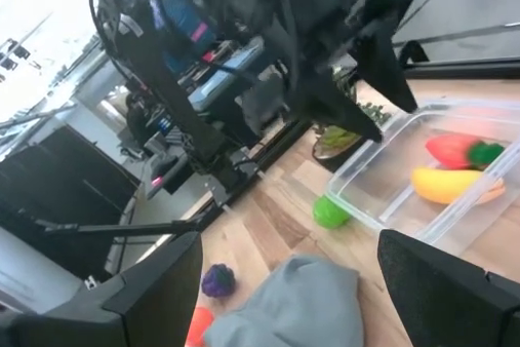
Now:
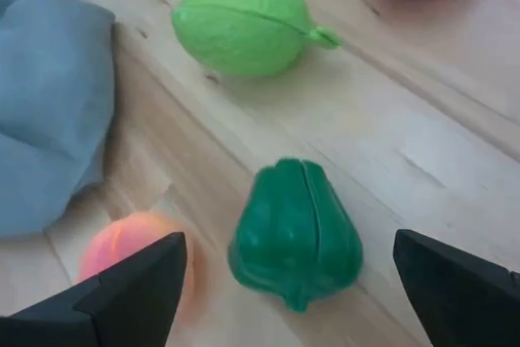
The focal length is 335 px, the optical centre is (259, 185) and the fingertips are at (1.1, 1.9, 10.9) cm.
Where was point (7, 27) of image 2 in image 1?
[301, 280]
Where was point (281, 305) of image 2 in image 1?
out of view
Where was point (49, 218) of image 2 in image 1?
out of view
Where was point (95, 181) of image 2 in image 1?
out of view
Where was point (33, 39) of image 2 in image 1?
[316, 291]
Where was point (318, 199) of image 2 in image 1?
out of view
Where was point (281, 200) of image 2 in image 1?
out of view
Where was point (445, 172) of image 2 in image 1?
out of view
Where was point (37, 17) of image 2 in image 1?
[319, 277]
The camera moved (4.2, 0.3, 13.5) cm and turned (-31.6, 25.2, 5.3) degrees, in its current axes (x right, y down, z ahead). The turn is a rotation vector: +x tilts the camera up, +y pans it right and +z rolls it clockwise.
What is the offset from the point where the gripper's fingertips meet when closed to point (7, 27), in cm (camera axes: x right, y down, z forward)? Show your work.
In image 1: (301, 280)
Lens distortion: small
Corrected for the turn = (301, 280) rotated by (31.6, -25.2, -5.3) degrees = (146, 90)
Disparity in x = 146 - 7 = 139 px
Pixels from centre = 146 - 259 = -113 px
Depth = (focal length * move right - pixels from centre * move ahead) / disparity = (335 * 4.2 - (-113) * 13.5) / 139 = (1407 - (-1525.5)) / 139 = 2932.5 / 139 = 21.1 cm
Right of the camera: about -16.1 cm
Down from the camera: about -10.2 cm
Offset = (right, down, depth) - fingertips = (-16.1, -10.2, 21.1) - (1.1, 1.9, 10.9) = (-17.2, -12.1, 10.2) cm
Is that point where the fingertips would close? no
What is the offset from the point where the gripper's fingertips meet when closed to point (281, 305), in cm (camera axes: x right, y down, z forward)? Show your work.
In image 1: out of view, so can't triangulate
Estimated depth: about 14.6 cm
Right of the camera = (x - centre x) * depth / focal length = (281 - 259) * 14.6 / 335 = 1.0 cm
Down from the camera = (y - centre y) * depth / focal length = (305 - 185) * 14.6 / 335 = 5.2 cm
Offset = (right, down, depth) - fingertips = (1.0, 5.2, 14.6) - (1.1, 1.9, 10.9) = (-0.1, 3.3, 3.7) cm
Is that point where the fingertips would close? no
